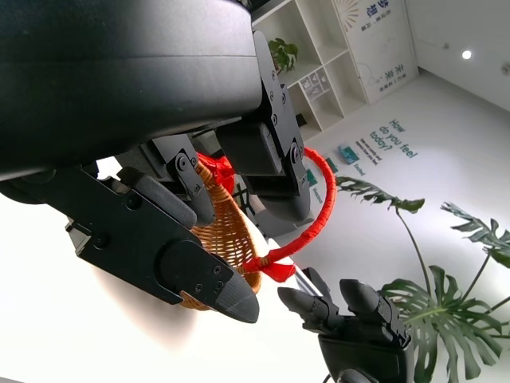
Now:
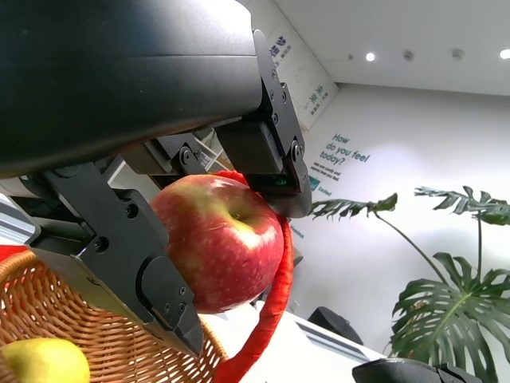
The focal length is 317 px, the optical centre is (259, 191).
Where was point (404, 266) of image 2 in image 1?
[399, 264]
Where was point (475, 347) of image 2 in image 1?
[425, 349]
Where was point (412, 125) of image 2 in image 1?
[473, 141]
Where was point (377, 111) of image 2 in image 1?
[446, 113]
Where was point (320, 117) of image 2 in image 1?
[388, 96]
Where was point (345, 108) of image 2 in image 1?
[416, 97]
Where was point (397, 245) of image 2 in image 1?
[403, 244]
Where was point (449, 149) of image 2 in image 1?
[497, 179]
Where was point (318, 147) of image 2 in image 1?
[372, 125]
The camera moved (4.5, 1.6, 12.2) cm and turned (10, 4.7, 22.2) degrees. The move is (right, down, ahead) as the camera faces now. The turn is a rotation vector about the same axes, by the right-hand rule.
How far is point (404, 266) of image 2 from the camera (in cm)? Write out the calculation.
In image 1: (399, 264)
Lens distortion: small
Without the rotation = (399, 264) rotated by (-10, -4.7, -22.2) degrees = (402, 265)
Shift in x = 402 - 404 = -2 px, too small to triangulate
Depth ≈ 268.7 cm
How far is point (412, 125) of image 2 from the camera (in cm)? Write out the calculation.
In image 1: (473, 141)
Lens distortion: small
Without the rotation = (473, 141) rotated by (-10, -4.7, -22.2) degrees = (410, 130)
Shift in y = 130 - 125 = 5 px, too small to triangulate
Depth ≈ 325.0 cm
